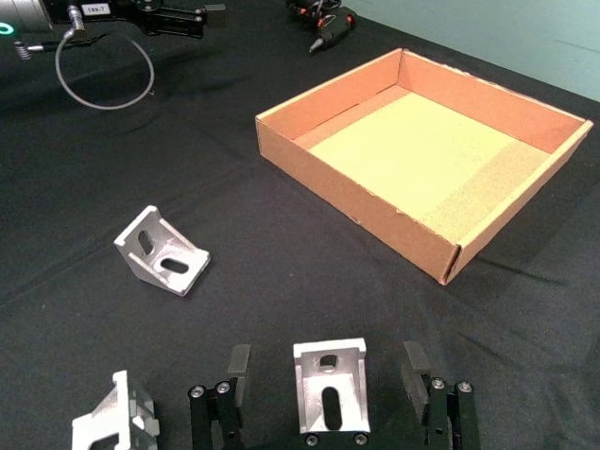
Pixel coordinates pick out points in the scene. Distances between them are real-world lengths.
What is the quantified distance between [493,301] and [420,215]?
0.083 meters

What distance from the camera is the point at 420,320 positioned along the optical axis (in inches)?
9.21

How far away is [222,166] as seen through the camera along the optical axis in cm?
33.7

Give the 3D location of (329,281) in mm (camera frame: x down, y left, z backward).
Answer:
(38, -20, -254)

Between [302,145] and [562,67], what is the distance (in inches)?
22.46

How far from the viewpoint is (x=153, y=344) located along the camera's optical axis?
22.5cm

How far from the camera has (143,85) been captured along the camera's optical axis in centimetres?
43.6

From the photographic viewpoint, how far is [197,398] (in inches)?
5.12

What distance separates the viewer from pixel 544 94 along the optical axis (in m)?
0.414

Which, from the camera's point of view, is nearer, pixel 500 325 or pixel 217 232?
pixel 500 325

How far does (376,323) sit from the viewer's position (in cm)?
23.3

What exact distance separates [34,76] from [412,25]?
0.733 meters

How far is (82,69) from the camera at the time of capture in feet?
1.523

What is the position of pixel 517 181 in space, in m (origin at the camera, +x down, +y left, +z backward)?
(-0.038, -0.186, -0.317)

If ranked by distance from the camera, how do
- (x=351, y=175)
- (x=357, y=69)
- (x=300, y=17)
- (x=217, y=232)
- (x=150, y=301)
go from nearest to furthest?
(x=150, y=301) < (x=217, y=232) < (x=351, y=175) < (x=357, y=69) < (x=300, y=17)

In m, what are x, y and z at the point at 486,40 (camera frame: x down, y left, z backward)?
(-0.358, -0.361, -0.716)

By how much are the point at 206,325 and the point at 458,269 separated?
0.558ft

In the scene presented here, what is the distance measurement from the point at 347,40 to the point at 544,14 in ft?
1.226

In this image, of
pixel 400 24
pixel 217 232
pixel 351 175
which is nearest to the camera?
pixel 217 232

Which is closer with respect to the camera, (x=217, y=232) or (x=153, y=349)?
(x=153, y=349)

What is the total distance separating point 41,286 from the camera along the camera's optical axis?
25.4 cm

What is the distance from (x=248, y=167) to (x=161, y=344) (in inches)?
6.73

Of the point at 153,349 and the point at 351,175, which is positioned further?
the point at 351,175
